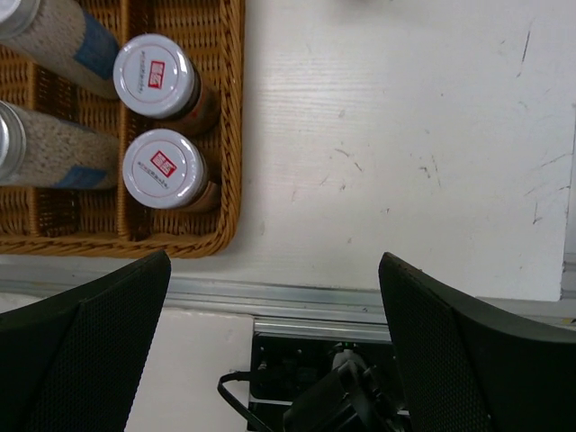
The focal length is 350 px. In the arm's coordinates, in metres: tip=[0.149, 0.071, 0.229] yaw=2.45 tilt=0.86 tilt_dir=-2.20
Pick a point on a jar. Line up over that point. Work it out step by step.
Jar: pixel (158, 83)
Going straight down, the gripper lands at: (297, 230)
Gap right in the picture ≈ -0.103 m
Gap up in the picture ≈ 0.118 m
Picture right, in the arm's axes = (cos(yaw), sin(yaw)) = (cos(2.45), sin(2.45)) = (-0.770, 0.638)
Picture up, in the arm's axes = (-sin(yaw), cos(yaw)) = (-0.638, -0.770)
Move = gap right × picture right + gap up × picture up = -0.103 × (-0.770, 0.638) + 0.118 × (-0.638, -0.770) = (0.004, -0.157) m
Target = tip + move = (0.149, 0.071) + (0.004, -0.157) = (0.153, -0.086) m
Length of the move = √(0.004² + (-0.157)²) = 0.157 m
Lined up before moving (within 0.02 m)? 0.157 ≥ 0.02, so no
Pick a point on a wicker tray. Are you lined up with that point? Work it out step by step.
Wicker tray: pixel (42, 220)
Going straight down, the gripper lands at: (297, 230)
Gap right in the picture ≈ -0.240 m
Gap up in the picture ≈ 0.009 m
Picture right, in the arm's axes = (cos(yaw), sin(yaw)) = (cos(2.45), sin(2.45)) = (-0.770, 0.638)
Picture up, in the arm's axes = (-sin(yaw), cos(yaw)) = (-0.638, -0.770)
Move = gap right × picture right + gap up × picture up = -0.240 × (-0.770, 0.638) + 0.009 × (-0.638, -0.770) = (0.179, -0.160) m
Target = tip + move = (0.149, 0.071) + (0.179, -0.160) = (0.328, -0.089) m
Length of the move = √(0.179² + (-0.160)²) = 0.240 m
Lined up (within 0.02 m)? 0.240 ≥ 0.02, so no
